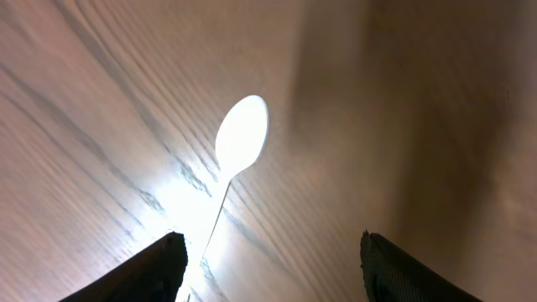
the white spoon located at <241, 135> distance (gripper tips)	5.3 in
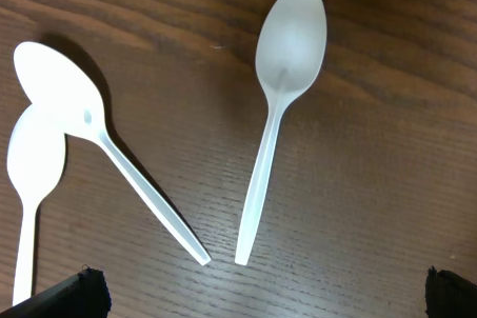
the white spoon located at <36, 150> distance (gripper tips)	7.6 in
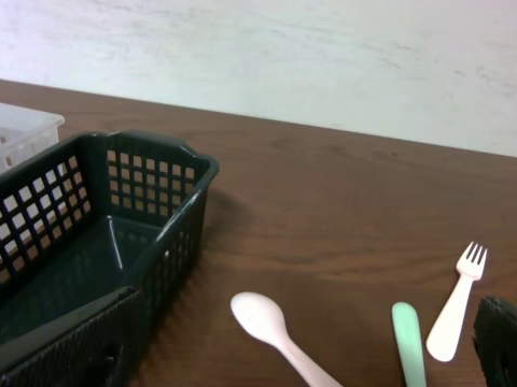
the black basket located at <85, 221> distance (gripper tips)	11.7 in
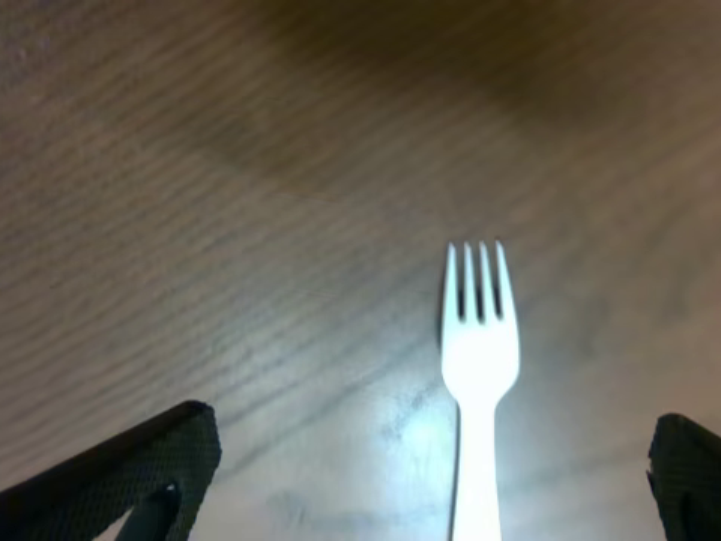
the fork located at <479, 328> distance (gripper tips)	2.9 in
